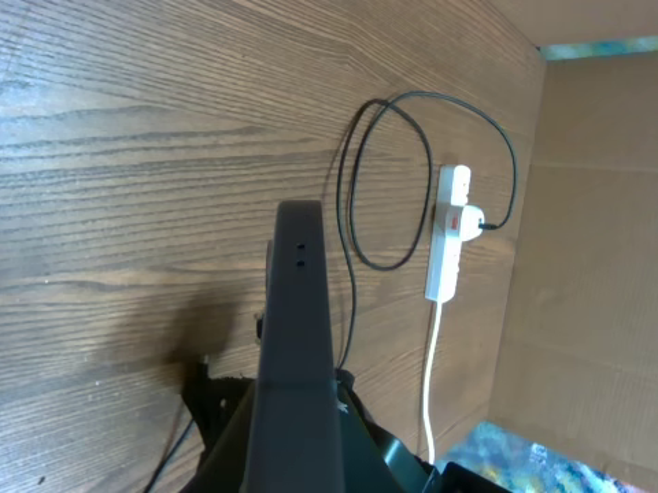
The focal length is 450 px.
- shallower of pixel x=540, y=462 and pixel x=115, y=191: pixel x=115, y=191
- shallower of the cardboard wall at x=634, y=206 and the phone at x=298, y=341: phone
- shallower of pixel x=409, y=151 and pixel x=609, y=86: pixel x=409, y=151
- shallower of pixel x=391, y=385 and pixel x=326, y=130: pixel x=326, y=130
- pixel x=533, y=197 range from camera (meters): 0.964
